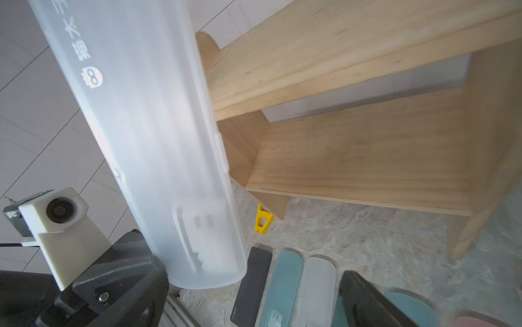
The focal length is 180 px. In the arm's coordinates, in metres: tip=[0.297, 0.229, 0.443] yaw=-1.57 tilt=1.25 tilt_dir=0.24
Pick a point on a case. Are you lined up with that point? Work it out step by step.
Case: pixel (146, 141)
Spot straight below the gripper: (380, 325)
Offset right in the image ≈ -0.031 m
Offset up in the image ≈ 0.057 m
Image right, in the arm's axes = (cos(yaw), sin(yaw)) = (cos(-1.57), sin(-1.57)) = (0.001, -1.000)
Image up, in the arm's axes = (-sin(yaw), cos(yaw)) = (1.000, 0.001)
Move = offset right × image right + offset up × image up = -0.031 × (0.001, -1.000) + 0.057 × (1.000, 0.001) = (0.057, 0.031) m
Goal = tip + move = (0.297, 0.229) + (0.057, 0.031) = (0.354, 0.260) m
Distance to move = √(0.057² + 0.031²) = 0.065 m
Lined up (within 0.02 m)? 0.065 ≥ 0.02, so no
